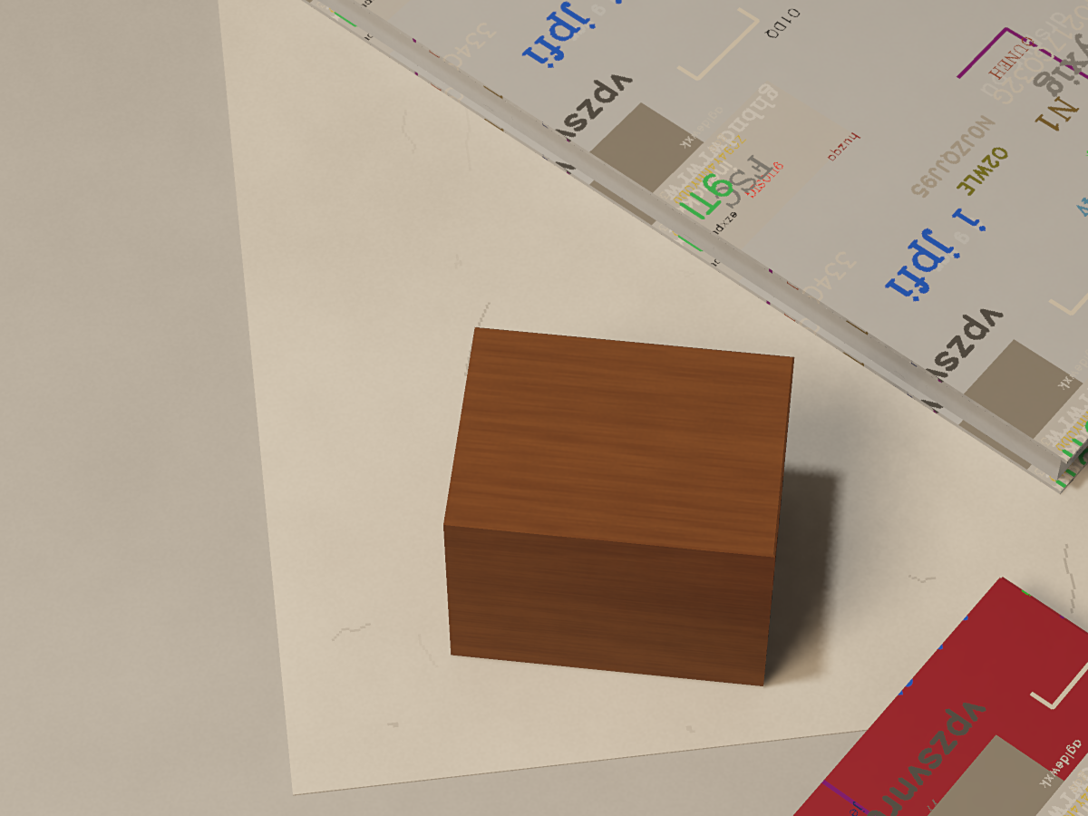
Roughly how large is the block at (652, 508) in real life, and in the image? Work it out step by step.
True size ≈ 5.7 cm
Edges: (449, 489), (779, 521)
Size in the image = √((779 − 449)² + (521 − 489)²) = 332 px
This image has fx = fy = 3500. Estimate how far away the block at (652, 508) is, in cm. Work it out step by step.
Depth = focal length × true size ÷ size in the image = 3500 × 5.7 ÷ 332 = 60.1 cm
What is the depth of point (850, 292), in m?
0.667
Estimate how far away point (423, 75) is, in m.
0.710
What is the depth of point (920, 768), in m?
0.608
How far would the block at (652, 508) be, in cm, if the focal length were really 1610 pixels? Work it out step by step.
Depth = focal length × true size ÷ size in the image = 1610 × 5.7 ÷ 332 = 27.6 cm
